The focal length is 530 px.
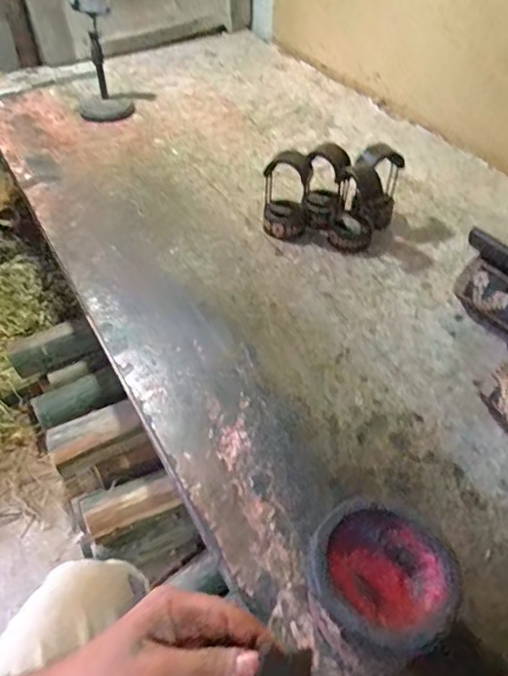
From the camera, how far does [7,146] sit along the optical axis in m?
1.01

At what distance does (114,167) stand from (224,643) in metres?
0.84

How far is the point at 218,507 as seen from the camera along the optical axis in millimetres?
524

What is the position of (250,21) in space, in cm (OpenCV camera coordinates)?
(-0.9, -87.8, 146.2)

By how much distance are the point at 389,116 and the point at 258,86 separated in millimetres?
323

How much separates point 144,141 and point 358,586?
899mm

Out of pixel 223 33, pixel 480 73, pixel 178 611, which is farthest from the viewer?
pixel 223 33

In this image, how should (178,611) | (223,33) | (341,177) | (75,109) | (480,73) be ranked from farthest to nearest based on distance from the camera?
1. (223,33)
2. (75,109)
3. (480,73)
4. (341,177)
5. (178,611)

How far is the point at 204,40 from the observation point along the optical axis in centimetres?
133.2

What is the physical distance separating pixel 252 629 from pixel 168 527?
57.6 centimetres

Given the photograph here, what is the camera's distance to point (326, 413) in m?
0.60

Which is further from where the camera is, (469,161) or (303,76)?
(303,76)

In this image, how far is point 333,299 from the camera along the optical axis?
0.72 m

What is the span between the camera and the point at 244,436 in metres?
0.58

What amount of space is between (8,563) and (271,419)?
727 mm

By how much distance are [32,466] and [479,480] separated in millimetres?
945

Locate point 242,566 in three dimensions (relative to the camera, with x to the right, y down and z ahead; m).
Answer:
(-0.010, 0.210, 0.484)

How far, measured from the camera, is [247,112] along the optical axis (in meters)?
1.10

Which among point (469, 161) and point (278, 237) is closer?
point (278, 237)

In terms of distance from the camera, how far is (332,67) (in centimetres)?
123.0

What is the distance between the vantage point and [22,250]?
1.46m

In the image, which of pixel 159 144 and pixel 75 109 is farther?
pixel 75 109

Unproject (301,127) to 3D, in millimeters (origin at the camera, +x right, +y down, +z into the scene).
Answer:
(95, -424, 1062)
